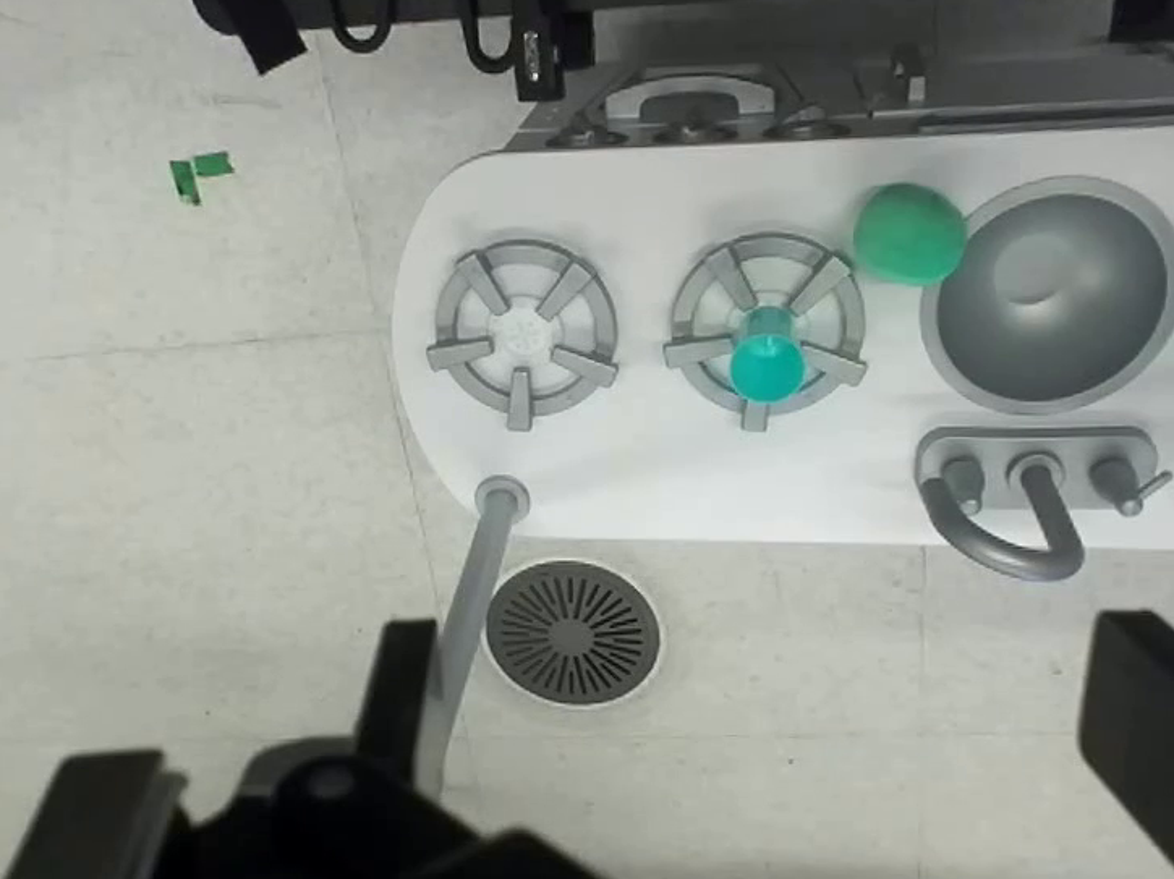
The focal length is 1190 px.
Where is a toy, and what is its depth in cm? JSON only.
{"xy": [910, 237], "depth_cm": 76.2}
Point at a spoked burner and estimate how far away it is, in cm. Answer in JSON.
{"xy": [698, 297], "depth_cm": 83.8}
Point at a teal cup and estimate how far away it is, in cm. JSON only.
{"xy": [768, 363], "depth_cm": 81.9}
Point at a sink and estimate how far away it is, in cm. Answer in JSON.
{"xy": [1066, 300], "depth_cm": 80.9}
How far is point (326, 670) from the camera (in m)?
1.75
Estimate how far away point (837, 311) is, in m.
0.82
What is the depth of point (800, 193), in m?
0.80
